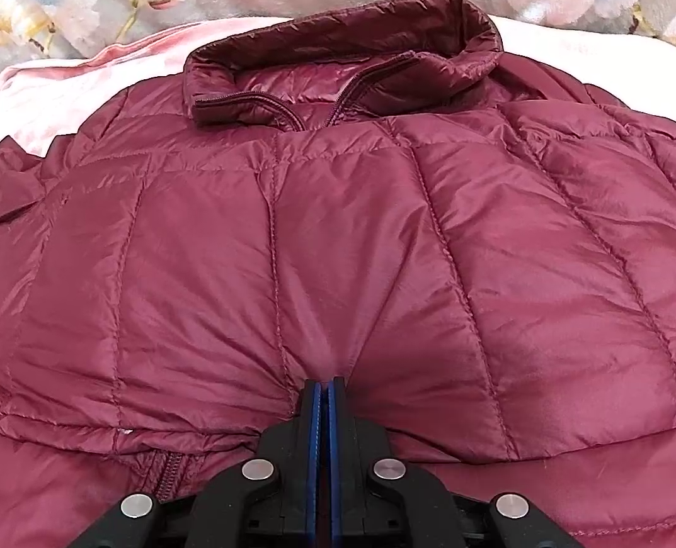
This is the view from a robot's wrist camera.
1. How far away from the viewer does the maroon puffer jacket at pixel 329,253 sit? A rough figure will do.
140mm
2. Compute the depth of the surface at 173,47 in camera coordinates. A rough figure will do.
381mm
3. Estimate the camera's range to the surface at 291,275. A rough figure will do.
139mm
4. Length of the straight line joining the surface at 579,429 and the maroon puffer jacket at pixel 329,253? A rough figure will do.
101mm
5. Say whether the surface at 232,348 sits closer to the lens than the surface at 50,282 does.
Yes
6. Which is at a greater distance from the camera, the surface at 368,14 or the surface at 579,429?
The surface at 368,14
7. Can you tell how far the surface at 70,453 is from the camera? A rough figure will do.
103mm
